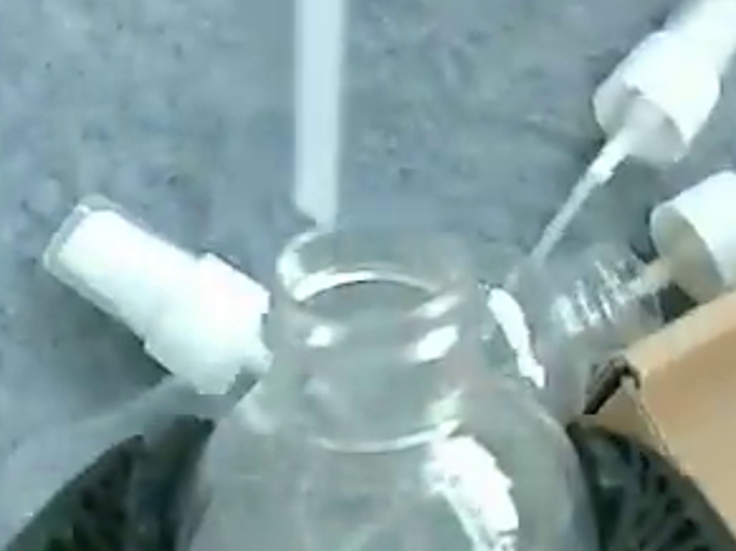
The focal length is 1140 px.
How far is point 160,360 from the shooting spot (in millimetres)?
218

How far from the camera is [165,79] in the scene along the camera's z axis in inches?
9.82

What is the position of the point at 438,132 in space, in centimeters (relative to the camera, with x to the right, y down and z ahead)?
(1.6, -3.1, 24.9)

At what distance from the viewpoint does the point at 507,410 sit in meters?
0.120

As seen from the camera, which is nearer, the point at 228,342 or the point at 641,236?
the point at 228,342

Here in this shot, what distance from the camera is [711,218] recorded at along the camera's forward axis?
0.224 meters

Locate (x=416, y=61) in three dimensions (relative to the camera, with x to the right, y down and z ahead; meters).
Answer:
(0.011, -0.048, 0.255)

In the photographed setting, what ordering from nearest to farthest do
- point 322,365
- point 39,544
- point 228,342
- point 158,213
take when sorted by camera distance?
point 39,544 < point 322,365 < point 228,342 < point 158,213

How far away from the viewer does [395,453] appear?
118 mm

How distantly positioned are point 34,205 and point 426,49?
0.091m

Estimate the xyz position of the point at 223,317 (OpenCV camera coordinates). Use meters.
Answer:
(-0.026, 0.008, 0.212)

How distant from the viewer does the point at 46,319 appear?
0.229 metres

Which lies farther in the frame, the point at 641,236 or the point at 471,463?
the point at 641,236

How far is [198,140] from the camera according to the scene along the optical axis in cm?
24.5

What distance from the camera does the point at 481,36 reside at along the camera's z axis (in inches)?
10.16

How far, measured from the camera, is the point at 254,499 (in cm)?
11.8

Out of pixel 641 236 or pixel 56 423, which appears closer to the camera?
pixel 56 423

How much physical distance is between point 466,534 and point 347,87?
0.150 metres

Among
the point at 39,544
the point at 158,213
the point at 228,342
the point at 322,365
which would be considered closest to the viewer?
the point at 39,544

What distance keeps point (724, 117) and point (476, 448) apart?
6.36 inches

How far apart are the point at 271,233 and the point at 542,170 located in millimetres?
61

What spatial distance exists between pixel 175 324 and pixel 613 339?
0.290ft

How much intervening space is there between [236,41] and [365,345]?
0.488 feet
